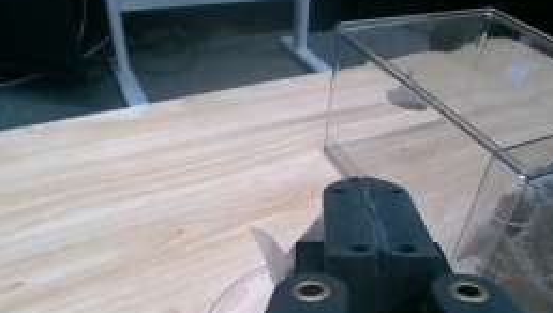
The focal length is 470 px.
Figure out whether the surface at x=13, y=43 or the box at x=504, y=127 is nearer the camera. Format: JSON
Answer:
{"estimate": "box at x=504, y=127"}
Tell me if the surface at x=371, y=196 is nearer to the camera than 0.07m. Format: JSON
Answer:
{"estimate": false}
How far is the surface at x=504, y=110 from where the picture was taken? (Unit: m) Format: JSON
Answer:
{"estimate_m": 0.394}
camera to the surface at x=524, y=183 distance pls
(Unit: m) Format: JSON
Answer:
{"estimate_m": 0.208}
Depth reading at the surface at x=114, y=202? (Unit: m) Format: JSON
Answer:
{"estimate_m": 0.343}
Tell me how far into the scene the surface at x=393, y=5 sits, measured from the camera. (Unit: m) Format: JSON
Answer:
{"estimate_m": 2.173}
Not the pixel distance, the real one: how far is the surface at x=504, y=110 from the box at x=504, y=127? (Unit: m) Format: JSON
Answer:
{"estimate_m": 0.015}
